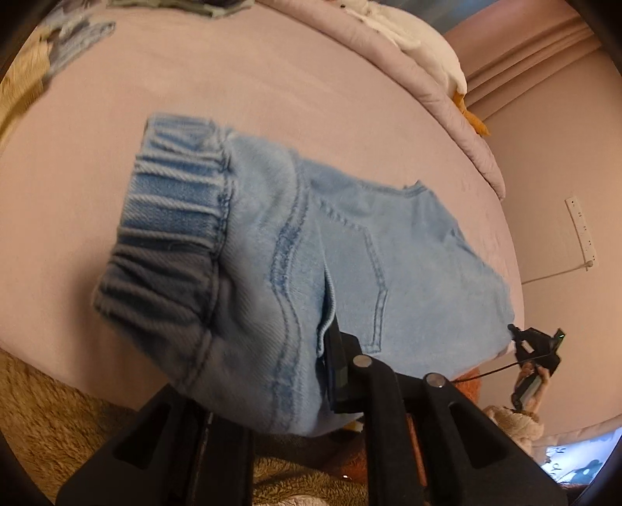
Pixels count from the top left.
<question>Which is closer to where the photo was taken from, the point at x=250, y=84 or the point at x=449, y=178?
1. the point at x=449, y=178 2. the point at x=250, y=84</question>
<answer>2</answer>
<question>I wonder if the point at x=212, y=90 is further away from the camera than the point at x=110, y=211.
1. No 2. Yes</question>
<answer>2</answer>
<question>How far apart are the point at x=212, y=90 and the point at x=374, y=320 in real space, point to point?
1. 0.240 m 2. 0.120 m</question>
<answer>1</answer>
